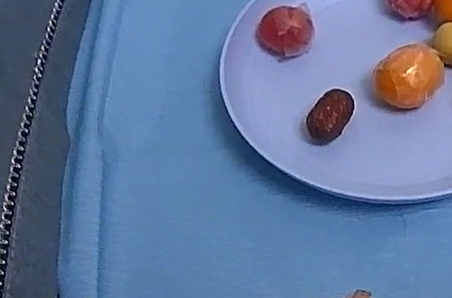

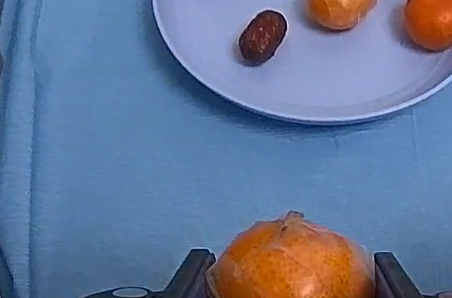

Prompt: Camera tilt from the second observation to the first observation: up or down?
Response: Up

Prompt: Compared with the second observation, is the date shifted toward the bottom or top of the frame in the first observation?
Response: Bottom

